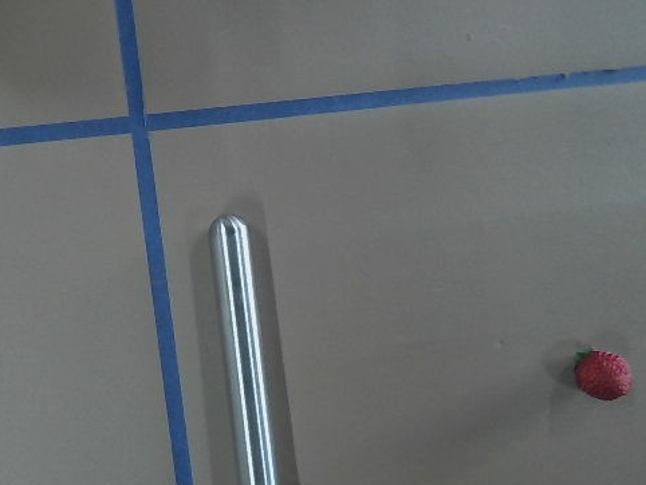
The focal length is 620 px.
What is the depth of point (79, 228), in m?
0.360
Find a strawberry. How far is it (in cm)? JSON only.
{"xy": [603, 374], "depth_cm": 37.4}
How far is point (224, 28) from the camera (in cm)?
36.6
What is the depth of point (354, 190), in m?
0.378
